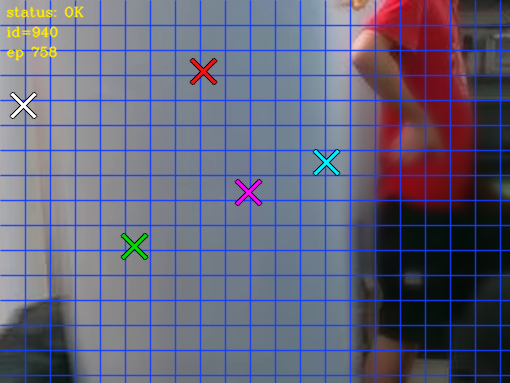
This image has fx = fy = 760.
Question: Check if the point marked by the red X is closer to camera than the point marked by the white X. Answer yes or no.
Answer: Yes

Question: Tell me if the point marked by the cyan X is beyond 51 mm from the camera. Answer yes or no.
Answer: Yes

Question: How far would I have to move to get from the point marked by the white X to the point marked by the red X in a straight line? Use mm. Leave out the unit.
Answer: 426

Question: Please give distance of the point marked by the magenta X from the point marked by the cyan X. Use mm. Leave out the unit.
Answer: 9

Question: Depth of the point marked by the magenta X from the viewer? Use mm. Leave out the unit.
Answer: 70

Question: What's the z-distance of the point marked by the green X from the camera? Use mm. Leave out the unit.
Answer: 69

